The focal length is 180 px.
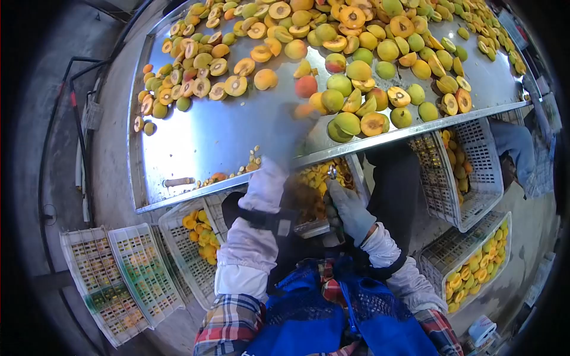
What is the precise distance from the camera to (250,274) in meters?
0.259

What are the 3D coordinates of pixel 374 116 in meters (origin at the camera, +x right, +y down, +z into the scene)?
(0.176, -0.123, 0.341)

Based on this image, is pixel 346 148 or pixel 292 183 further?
pixel 292 183

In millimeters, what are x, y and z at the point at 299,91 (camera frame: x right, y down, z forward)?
(20, -201, 404)

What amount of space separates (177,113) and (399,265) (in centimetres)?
77.1

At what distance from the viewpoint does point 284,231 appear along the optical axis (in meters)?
0.324

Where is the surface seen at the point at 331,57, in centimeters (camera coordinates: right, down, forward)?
(10.1, -29.8, 38.4)

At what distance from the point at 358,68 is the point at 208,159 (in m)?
0.471

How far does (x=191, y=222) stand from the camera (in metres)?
0.832

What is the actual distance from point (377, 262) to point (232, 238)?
0.279 meters

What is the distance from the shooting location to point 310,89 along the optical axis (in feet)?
1.315

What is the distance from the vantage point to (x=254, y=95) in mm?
459

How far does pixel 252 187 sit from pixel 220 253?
135 millimetres

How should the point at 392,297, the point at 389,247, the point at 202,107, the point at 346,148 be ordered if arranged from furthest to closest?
the point at 202,107 → the point at 346,148 → the point at 389,247 → the point at 392,297

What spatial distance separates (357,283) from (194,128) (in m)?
0.593

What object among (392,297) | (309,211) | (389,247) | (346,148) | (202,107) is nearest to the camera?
(392,297)

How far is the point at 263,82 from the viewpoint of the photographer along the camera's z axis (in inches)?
16.50

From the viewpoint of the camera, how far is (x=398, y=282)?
10.40 inches

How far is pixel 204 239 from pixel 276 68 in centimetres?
82.5

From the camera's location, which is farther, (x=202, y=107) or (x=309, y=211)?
(x=309, y=211)

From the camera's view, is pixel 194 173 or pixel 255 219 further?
pixel 194 173

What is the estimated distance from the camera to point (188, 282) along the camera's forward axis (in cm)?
64.0

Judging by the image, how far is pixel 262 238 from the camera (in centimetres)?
30.3
